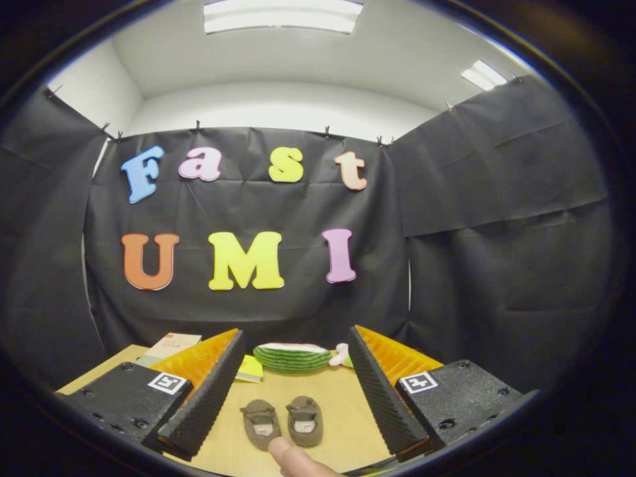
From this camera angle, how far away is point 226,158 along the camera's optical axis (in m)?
1.15

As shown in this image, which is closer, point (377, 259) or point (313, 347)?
point (313, 347)

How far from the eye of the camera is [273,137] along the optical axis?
125.9cm

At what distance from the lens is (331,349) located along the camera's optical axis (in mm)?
1012

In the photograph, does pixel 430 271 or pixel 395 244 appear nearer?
pixel 430 271

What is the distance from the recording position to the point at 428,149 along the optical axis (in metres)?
1.07

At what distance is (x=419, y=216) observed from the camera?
1167 mm

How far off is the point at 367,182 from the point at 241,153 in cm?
80.9

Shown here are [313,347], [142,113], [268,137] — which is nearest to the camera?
[313,347]

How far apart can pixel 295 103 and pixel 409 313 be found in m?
2.26

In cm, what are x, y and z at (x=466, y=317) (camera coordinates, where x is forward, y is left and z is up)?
(78.2, -71.1, -40.9)

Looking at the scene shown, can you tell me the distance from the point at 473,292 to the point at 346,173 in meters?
1.04

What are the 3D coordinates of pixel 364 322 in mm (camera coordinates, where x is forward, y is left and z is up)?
(1094, -266, -522)

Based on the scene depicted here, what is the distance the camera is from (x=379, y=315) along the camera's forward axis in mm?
1118

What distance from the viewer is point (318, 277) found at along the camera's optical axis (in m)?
1.09

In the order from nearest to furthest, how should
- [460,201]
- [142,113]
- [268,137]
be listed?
1. [460,201]
2. [268,137]
3. [142,113]

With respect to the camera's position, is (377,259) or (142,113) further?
(142,113)

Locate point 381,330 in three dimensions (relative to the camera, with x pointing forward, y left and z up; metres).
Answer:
(1.099, -0.377, -0.590)

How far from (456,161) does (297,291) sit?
1.14 metres

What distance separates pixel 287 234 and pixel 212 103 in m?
1.83

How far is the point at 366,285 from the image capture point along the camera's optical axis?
3.778ft

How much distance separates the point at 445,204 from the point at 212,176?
50.55 inches

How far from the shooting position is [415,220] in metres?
1.20
